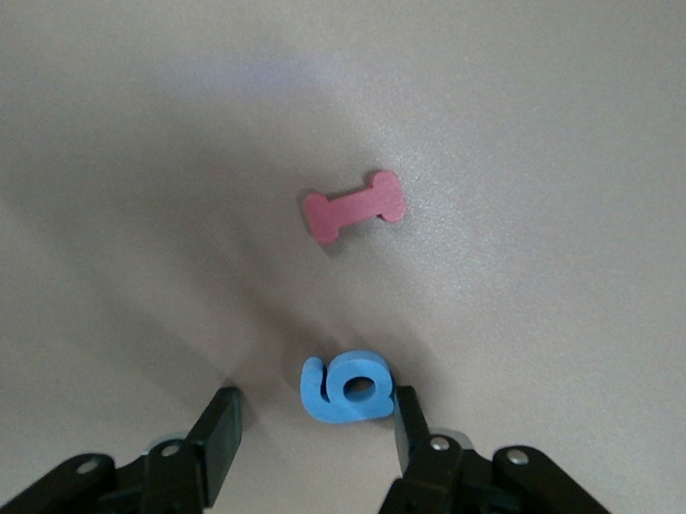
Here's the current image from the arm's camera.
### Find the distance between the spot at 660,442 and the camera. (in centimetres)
It's roughly 16.2 centimetres from the lens.

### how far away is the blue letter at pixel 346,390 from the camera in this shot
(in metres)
Approximately 0.148 metres.

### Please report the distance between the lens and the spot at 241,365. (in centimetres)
Depth: 14.8 centimetres.

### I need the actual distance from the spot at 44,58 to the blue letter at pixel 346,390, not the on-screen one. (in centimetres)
It's about 14.6 centimetres.

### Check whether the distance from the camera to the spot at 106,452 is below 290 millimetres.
yes

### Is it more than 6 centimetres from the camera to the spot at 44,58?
yes

